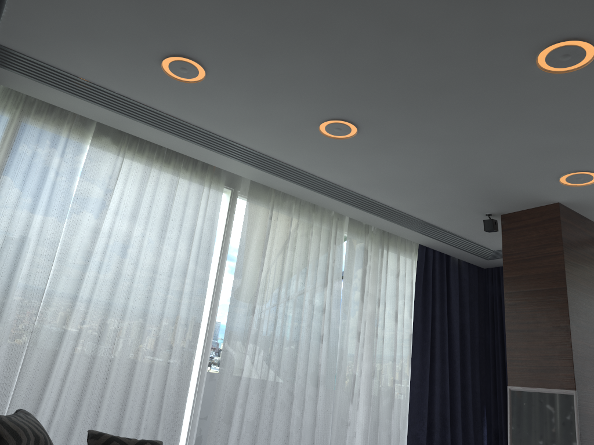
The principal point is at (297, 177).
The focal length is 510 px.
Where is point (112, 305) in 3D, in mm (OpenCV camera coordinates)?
(-1234, 862, 3424)

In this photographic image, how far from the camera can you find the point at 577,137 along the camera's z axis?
3038mm

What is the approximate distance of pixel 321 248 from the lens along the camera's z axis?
4.63 m

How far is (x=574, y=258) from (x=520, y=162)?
1.03m

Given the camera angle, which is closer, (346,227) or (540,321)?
(540,321)

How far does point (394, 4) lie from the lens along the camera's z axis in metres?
2.22

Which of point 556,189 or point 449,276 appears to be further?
point 449,276

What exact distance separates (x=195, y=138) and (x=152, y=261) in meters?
0.93

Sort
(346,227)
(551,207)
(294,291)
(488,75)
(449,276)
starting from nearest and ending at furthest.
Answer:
1. (488,75)
2. (551,207)
3. (294,291)
4. (346,227)
5. (449,276)

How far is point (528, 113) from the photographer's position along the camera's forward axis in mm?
2869

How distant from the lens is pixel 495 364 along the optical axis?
5.45 meters

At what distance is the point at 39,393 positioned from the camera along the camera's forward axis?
3.05 m

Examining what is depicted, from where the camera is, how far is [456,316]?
538 cm

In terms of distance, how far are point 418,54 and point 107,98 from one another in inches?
77.6

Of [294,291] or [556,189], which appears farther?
[294,291]

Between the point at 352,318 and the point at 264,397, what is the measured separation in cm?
113

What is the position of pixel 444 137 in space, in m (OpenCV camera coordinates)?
(0.93, -0.25, 3.22)

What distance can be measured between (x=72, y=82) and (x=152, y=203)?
41.6 inches

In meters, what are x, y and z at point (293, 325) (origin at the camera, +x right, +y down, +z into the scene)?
(-0.03, 1.22, 4.22)

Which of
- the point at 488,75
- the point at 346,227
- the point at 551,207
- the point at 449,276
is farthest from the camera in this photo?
the point at 449,276

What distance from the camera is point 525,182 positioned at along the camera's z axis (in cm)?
369

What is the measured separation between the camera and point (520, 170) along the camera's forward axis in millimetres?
3517

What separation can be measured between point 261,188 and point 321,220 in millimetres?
662
